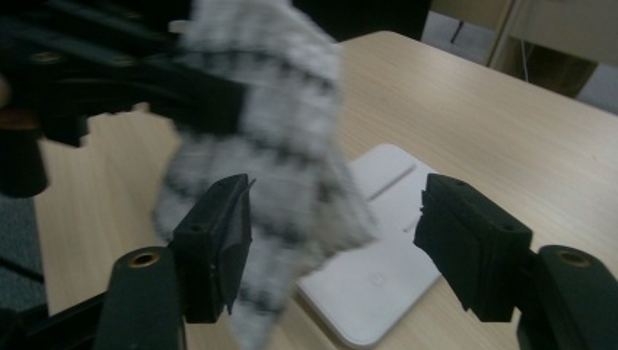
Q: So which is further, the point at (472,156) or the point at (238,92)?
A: point at (472,156)
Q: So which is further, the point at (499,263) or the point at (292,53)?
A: point at (292,53)
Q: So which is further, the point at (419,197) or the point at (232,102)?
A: point at (419,197)
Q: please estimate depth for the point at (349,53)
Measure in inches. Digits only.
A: 21.1
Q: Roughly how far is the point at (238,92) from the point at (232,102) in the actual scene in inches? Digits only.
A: 0.2
